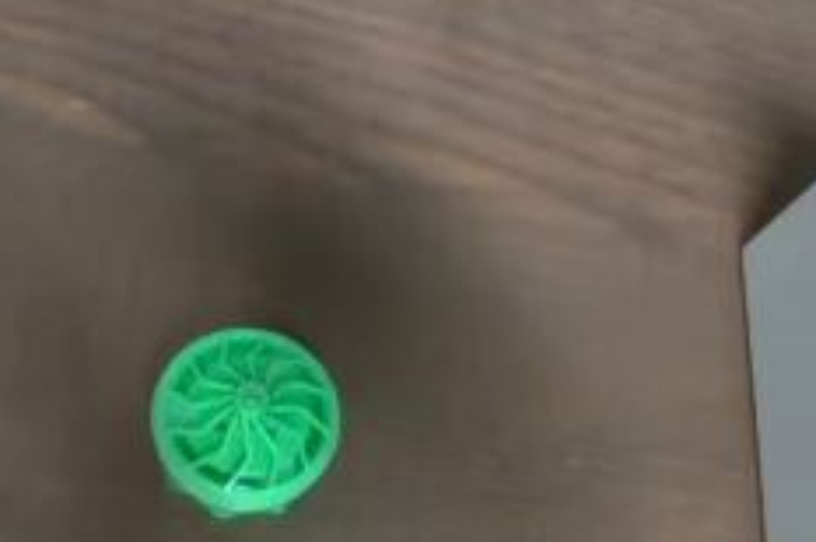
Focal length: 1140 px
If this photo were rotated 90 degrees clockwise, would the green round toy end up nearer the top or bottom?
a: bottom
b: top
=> b
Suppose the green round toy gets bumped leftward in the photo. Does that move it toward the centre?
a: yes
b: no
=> b
